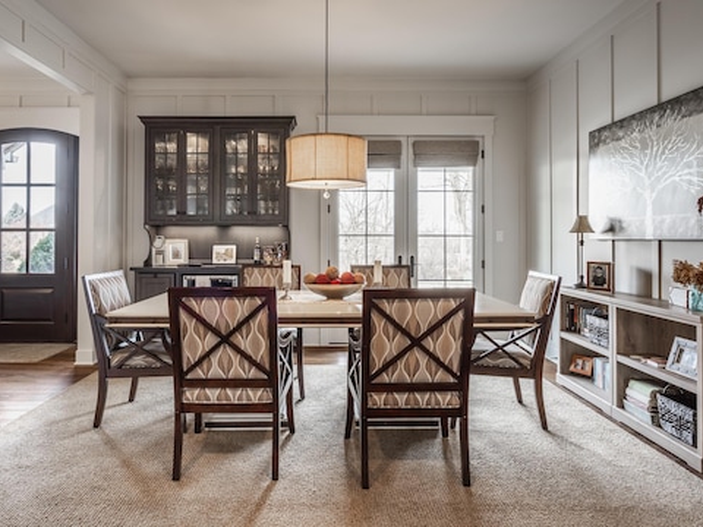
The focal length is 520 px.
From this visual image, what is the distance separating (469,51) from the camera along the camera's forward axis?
4678 mm

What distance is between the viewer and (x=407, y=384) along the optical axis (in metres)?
2.27

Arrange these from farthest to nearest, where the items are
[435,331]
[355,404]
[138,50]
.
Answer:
[138,50]
[355,404]
[435,331]

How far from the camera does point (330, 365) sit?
14.9 ft

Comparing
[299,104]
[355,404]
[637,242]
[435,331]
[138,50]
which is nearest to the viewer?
[435,331]

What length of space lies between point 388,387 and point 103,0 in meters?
3.31

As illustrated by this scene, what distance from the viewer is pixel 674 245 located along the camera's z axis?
127 inches

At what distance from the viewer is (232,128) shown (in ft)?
16.4

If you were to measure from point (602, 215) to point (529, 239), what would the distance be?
1.46 m

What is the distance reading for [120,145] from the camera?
5.16 m

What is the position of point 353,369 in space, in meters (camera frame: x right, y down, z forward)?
(0.01, 0.58, 2.83)

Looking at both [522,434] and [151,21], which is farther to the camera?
[151,21]

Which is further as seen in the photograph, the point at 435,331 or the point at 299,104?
the point at 299,104

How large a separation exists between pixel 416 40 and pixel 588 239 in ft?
7.06

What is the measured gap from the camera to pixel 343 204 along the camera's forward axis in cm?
538

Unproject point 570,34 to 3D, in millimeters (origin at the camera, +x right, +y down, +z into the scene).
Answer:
(1772, -1861, 4297)

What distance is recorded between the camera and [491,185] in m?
5.47

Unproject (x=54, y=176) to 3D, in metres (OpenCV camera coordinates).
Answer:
(-3.17, -0.93, 5.37)

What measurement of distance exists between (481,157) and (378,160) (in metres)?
1.08

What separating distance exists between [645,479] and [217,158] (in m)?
4.20

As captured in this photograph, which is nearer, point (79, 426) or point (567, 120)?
point (79, 426)

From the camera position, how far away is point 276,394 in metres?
2.28

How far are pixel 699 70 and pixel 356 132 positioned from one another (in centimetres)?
303
